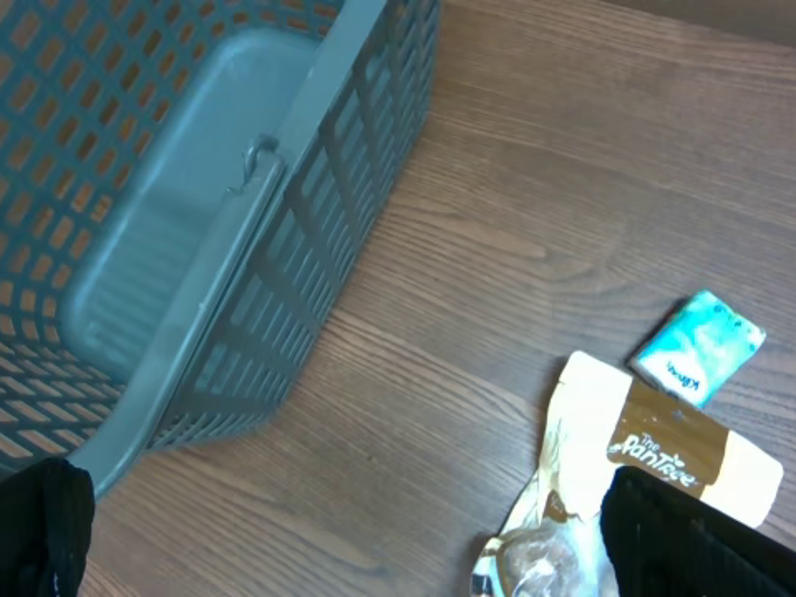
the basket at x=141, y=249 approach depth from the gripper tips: 39.5 cm
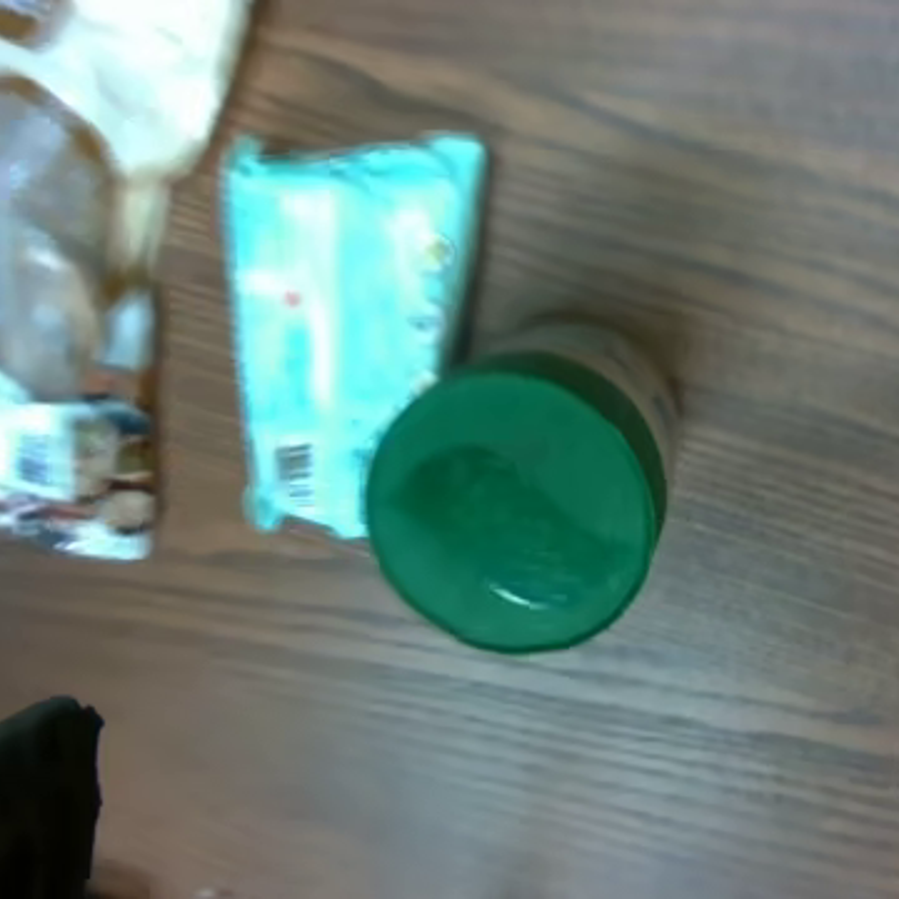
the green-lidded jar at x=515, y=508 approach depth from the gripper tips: 7.8 cm
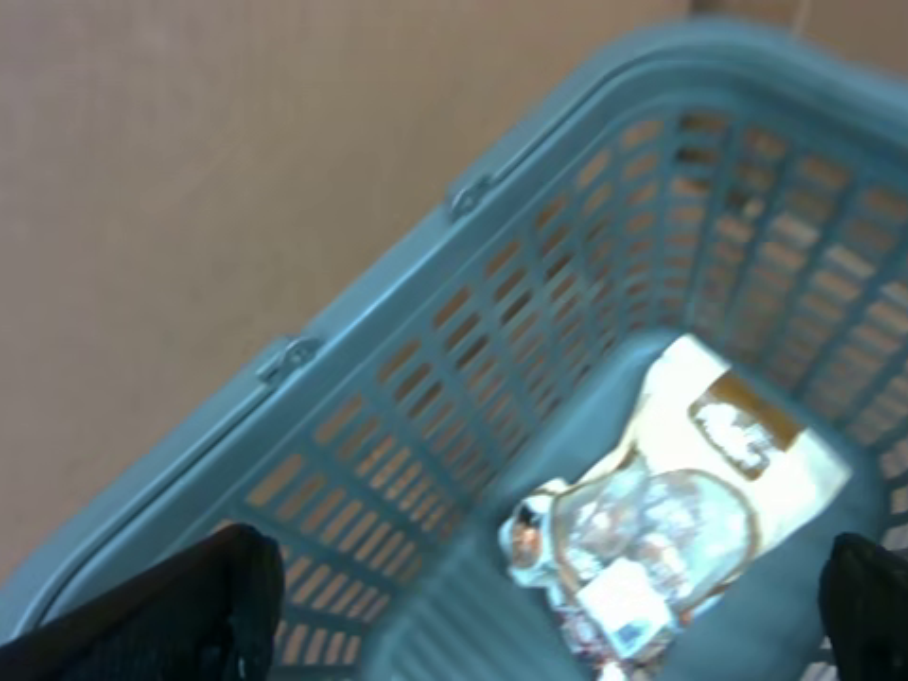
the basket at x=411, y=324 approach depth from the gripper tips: 18.3 cm
